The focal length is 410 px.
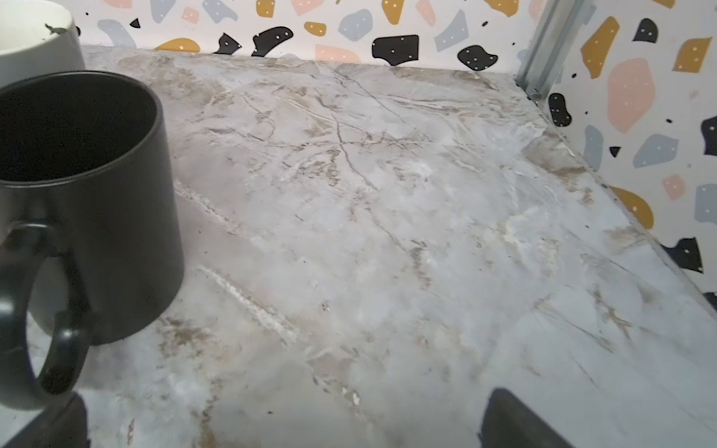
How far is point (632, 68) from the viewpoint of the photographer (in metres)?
0.416

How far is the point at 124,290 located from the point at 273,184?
5.31 inches

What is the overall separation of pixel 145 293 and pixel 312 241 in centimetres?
10.5

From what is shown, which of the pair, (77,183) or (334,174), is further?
(334,174)

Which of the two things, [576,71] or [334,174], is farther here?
[576,71]

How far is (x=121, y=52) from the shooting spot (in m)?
0.379

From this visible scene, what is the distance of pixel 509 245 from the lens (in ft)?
0.947

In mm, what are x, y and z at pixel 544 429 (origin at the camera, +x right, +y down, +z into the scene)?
(34, 36, 90)

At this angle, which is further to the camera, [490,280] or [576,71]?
[576,71]

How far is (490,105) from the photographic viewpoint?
42.2cm

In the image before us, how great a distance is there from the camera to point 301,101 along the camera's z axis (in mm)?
371

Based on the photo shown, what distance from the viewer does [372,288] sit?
242 millimetres

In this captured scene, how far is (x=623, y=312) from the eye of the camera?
26.9cm

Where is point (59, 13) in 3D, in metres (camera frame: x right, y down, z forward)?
(-0.169, -0.111, 0.195)

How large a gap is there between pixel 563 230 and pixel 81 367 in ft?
0.978

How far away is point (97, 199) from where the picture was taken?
0.136m

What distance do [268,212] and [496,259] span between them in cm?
14.7
